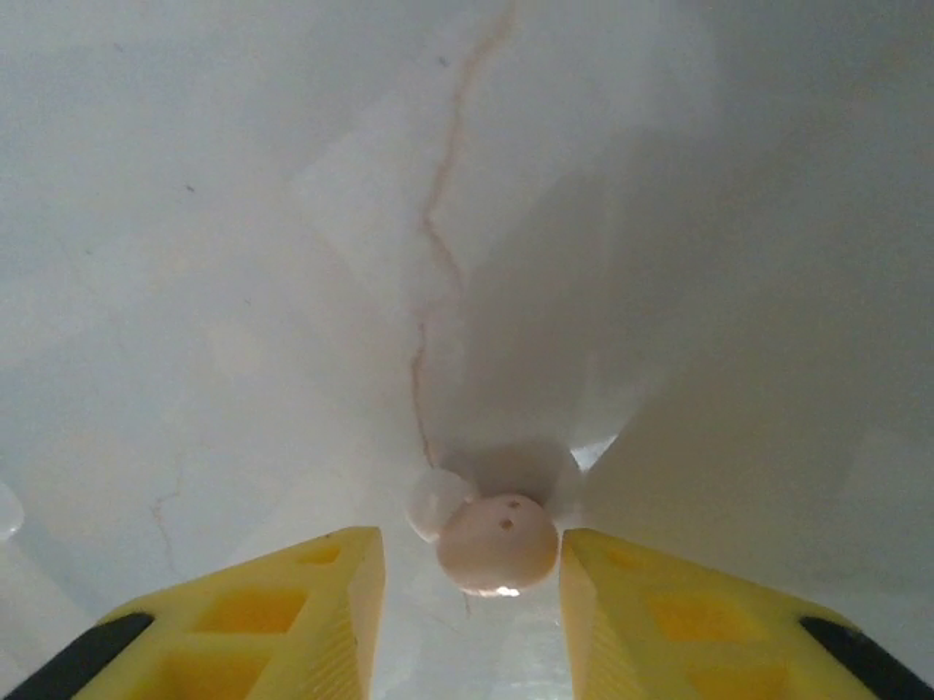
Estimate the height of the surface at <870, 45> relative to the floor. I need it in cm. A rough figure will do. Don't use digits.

zero centimetres

